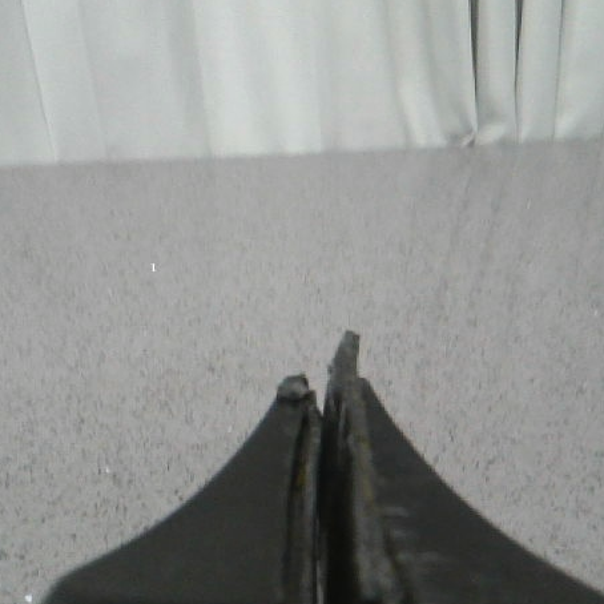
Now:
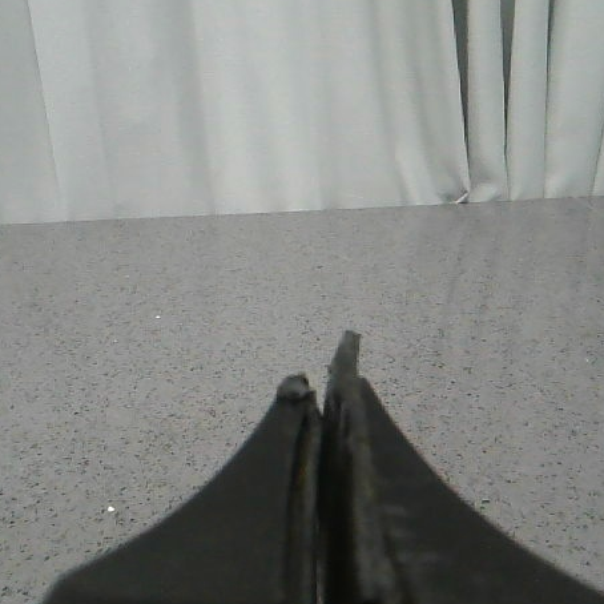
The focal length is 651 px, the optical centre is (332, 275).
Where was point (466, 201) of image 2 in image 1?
[472, 143]
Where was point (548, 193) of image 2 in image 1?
[558, 134]
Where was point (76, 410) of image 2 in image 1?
[71, 365]
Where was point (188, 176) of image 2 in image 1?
[182, 116]
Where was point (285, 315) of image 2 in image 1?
[284, 265]
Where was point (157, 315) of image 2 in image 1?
[153, 265]
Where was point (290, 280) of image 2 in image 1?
[290, 227]
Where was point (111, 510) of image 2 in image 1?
[107, 471]
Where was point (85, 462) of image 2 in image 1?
[81, 420]
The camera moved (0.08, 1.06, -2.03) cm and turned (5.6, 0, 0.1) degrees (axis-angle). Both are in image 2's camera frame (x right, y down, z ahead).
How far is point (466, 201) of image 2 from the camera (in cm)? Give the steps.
Same point in image 1: (472, 143)
Lens distortion: small
With the camera's turn undone = (472, 143) rotated by (-5.6, 0, -0.1) degrees = (470, 208)
Disparity in y = 208 − 201 = 7 px, too small to triangulate
Depth ≈ 88.7 cm
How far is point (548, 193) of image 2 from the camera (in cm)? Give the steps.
Same point in image 1: (558, 134)
Lens distortion: small
With the camera's turn undone = (558, 134) rotated by (-5.6, 0, -0.1) degrees = (554, 199)
Disparity in x = 554 − 548 = 6 px, too small to triangulate
Depth ≈ 90.2 cm
